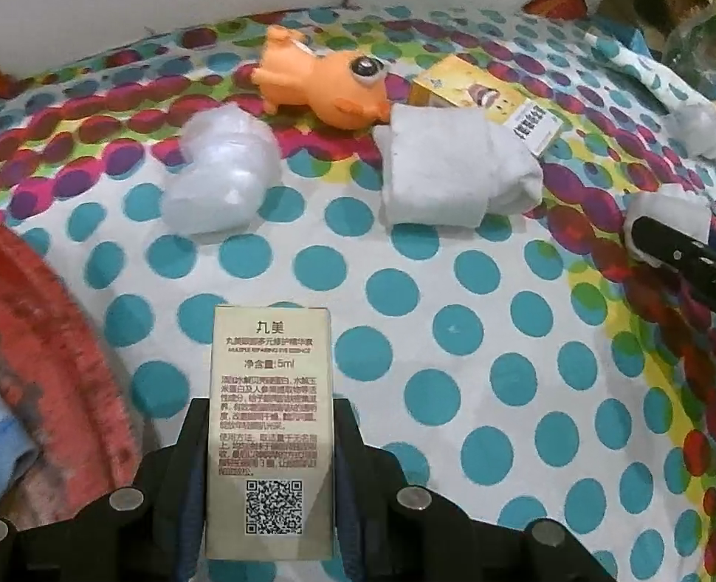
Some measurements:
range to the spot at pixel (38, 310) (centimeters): 17.2
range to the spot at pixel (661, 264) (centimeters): 22.1
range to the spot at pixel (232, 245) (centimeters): 20.7
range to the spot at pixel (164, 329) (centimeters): 18.1
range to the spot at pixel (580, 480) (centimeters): 17.4
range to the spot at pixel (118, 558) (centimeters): 5.4
